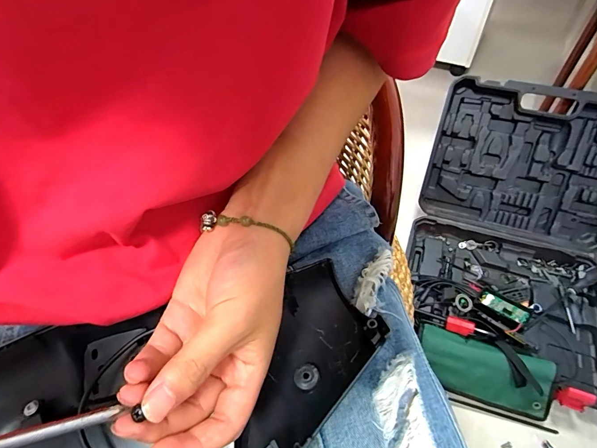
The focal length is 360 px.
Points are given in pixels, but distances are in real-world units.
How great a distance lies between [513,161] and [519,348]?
41.8 cm

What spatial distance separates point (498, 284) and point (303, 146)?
713mm

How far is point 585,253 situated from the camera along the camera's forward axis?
0.785 meters

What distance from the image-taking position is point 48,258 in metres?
0.238

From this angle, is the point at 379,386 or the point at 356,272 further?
the point at 356,272

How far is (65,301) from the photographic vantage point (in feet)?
0.777

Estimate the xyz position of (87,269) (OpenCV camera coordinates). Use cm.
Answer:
(-14.4, 3.1, 24.5)

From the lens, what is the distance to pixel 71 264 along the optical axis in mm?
243

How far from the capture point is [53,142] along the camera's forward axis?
203mm

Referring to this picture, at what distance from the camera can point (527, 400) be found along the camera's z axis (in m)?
0.624

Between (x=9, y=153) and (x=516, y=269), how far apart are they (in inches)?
35.76

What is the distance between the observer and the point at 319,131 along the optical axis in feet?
0.822

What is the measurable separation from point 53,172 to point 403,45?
0.769 ft

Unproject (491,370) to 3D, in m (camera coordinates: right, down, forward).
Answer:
(0.359, 0.270, 0.658)

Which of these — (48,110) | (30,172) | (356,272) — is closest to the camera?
(48,110)

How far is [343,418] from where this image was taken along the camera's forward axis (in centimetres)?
24.2

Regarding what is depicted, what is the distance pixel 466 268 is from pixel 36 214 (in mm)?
807

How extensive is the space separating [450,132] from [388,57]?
2.291ft

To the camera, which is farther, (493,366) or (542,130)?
(542,130)

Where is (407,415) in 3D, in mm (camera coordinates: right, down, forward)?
(72, 125, 232)

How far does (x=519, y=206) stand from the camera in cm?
83.3

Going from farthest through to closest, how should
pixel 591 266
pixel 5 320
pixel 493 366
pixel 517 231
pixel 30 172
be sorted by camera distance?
pixel 517 231
pixel 591 266
pixel 493 366
pixel 5 320
pixel 30 172

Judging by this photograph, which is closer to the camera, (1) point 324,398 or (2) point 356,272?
(1) point 324,398
